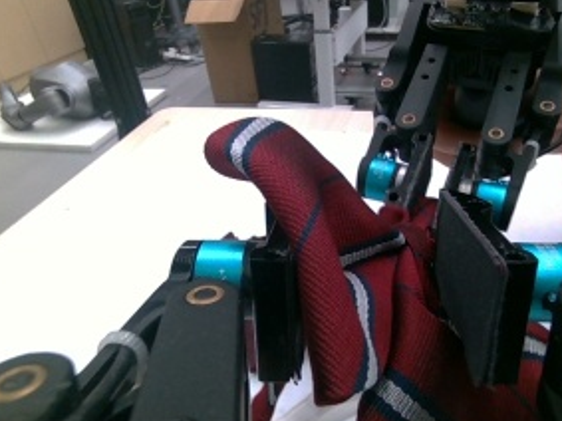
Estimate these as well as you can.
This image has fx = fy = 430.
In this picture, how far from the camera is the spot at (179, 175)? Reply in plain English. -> Somewhere near 49.5 centimeters.
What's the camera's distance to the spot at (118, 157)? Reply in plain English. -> The depth is 58.1 centimeters.
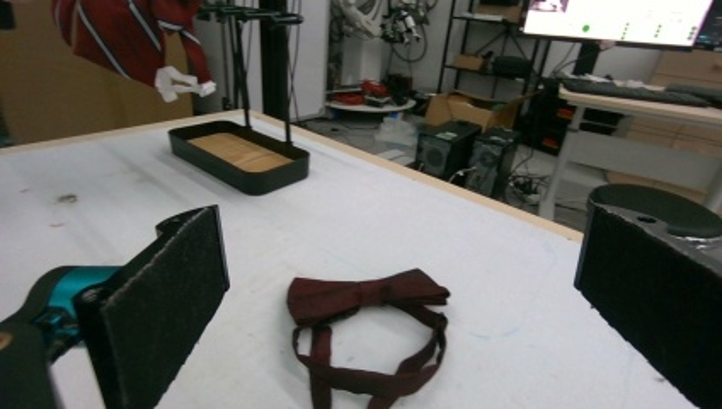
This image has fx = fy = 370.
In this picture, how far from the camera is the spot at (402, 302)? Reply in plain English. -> Somewhere near 27.6 centimeters.
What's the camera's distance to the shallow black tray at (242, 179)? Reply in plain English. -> The depth is 42.1 centimeters.
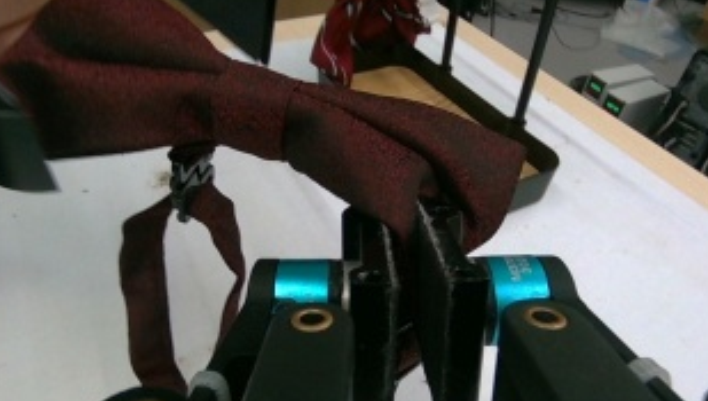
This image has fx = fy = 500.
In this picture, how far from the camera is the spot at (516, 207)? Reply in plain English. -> Somewhere near 34.1 centimeters.
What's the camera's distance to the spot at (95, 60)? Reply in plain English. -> The depth is 9.3 centimeters.
